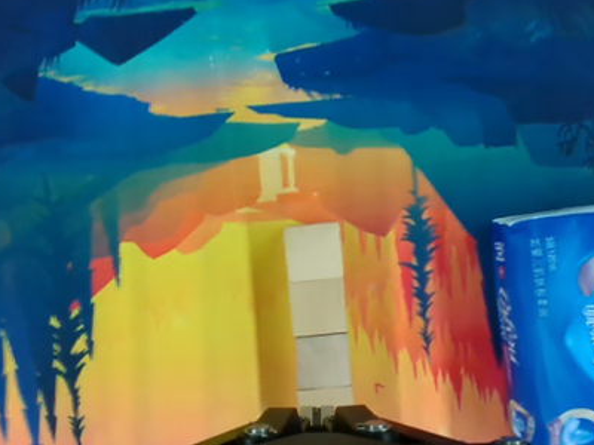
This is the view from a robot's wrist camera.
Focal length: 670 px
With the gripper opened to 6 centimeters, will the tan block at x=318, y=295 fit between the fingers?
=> Yes
